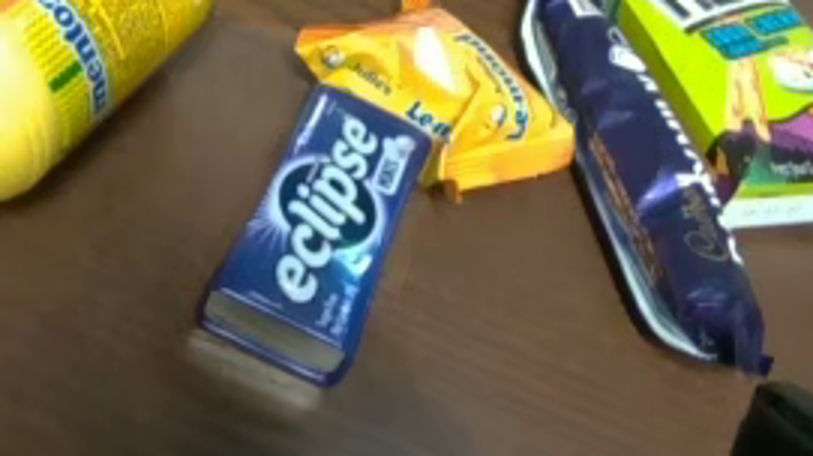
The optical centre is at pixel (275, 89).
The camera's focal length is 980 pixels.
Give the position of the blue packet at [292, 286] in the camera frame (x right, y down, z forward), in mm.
4, 48, 236
